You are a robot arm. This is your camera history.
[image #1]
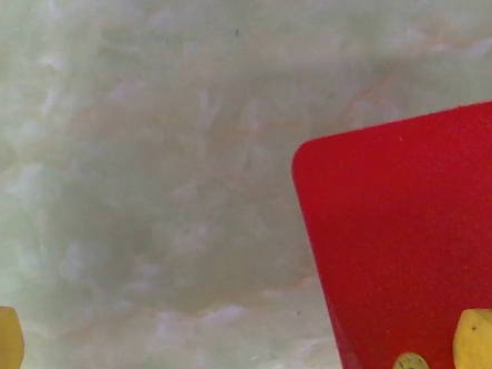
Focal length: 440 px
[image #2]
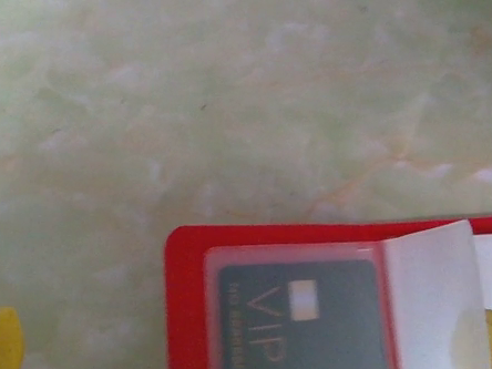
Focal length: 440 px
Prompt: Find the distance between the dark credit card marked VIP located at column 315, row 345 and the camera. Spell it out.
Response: twelve centimetres

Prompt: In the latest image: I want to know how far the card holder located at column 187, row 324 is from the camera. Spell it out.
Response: twelve centimetres

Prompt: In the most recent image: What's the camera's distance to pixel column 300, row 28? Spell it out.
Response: seventeen centimetres

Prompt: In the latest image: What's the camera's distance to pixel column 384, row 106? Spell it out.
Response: seventeen centimetres

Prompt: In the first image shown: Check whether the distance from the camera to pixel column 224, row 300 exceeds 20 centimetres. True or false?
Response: false

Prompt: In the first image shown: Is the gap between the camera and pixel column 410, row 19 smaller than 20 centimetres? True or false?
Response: true

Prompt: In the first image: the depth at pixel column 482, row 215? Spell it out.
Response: ten centimetres

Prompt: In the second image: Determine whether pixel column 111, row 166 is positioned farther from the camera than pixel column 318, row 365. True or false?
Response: true

